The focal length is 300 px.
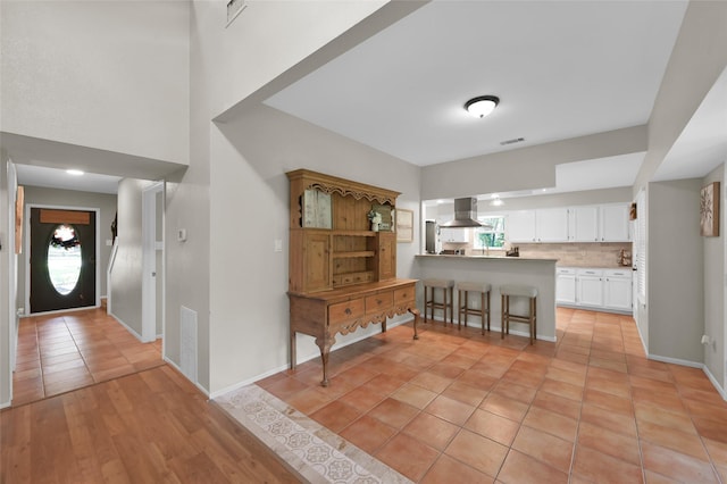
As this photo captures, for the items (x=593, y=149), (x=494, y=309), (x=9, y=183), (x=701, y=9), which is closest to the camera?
(x=701, y=9)

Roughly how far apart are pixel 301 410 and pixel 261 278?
1250 millimetres

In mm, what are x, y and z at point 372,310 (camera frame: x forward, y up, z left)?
(3398, -788, -98)

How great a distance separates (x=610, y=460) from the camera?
1835mm

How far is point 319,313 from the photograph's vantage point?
2.87m

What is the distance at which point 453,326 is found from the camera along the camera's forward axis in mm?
4664

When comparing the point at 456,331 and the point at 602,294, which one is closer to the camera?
the point at 456,331

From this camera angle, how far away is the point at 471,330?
4.49 m

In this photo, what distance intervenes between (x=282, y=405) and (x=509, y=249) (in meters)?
6.30

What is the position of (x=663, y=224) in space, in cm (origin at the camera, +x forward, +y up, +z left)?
(330, 20, -334)

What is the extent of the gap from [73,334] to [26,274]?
92.5 inches

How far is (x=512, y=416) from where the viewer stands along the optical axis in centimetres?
229

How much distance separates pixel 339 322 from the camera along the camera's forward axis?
297 cm

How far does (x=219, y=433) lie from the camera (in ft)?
7.07

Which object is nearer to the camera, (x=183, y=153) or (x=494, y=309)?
(x=183, y=153)

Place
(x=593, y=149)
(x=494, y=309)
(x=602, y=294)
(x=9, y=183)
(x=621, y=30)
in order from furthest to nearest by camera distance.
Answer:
1. (x=602, y=294)
2. (x=494, y=309)
3. (x=593, y=149)
4. (x=9, y=183)
5. (x=621, y=30)

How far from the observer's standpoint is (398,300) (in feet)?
12.5

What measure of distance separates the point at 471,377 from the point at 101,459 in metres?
2.94

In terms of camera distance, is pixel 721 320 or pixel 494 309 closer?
pixel 721 320

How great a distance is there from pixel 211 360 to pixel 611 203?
23.3ft

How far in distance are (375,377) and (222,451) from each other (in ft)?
4.75

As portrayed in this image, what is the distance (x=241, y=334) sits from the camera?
9.15 feet

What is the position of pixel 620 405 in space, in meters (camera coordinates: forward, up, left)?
(2.45, -1.35, -2.13)
